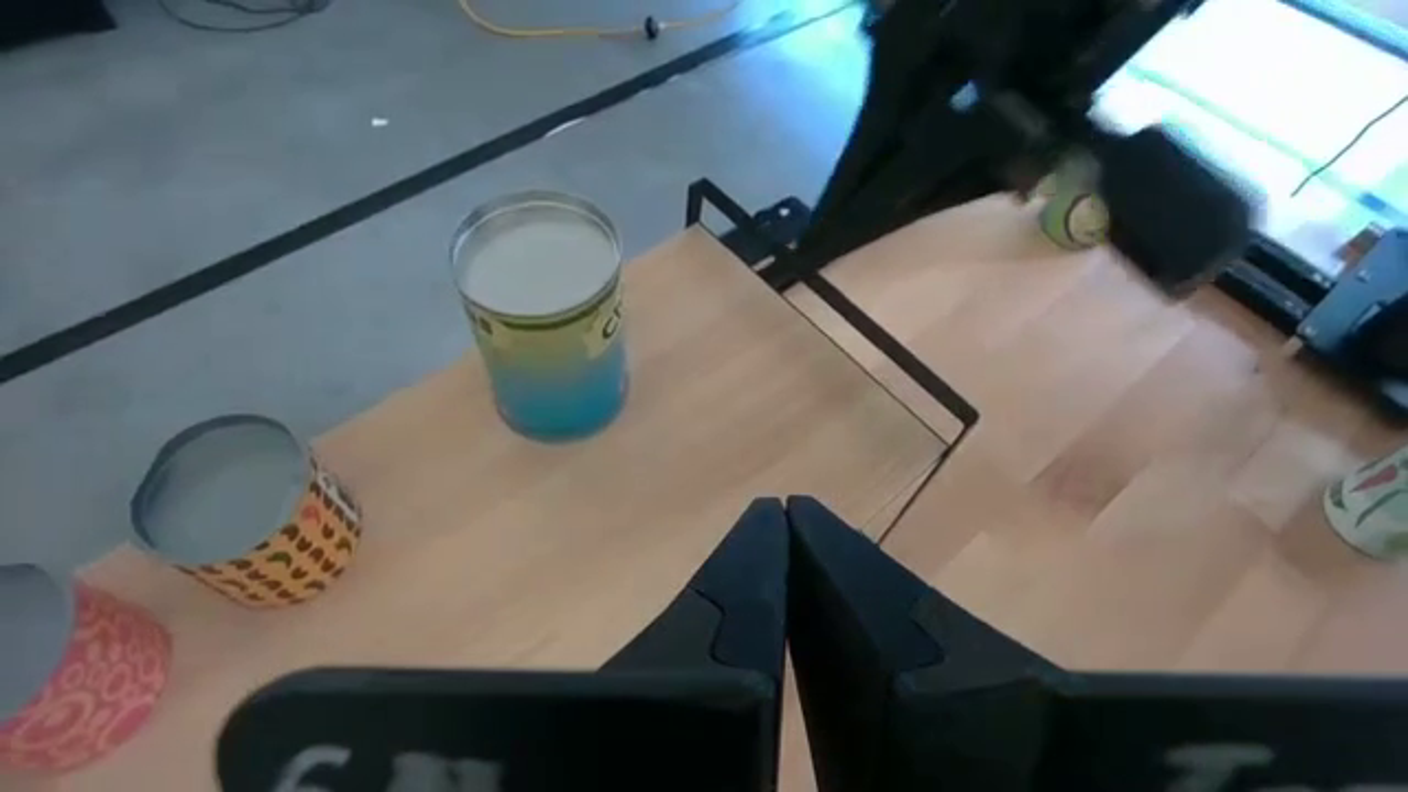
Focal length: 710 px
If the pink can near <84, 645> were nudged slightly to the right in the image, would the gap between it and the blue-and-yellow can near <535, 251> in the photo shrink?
yes
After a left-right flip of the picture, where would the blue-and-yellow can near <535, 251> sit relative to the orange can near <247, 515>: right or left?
left
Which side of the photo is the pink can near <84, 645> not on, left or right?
right
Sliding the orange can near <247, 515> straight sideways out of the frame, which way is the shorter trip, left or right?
left
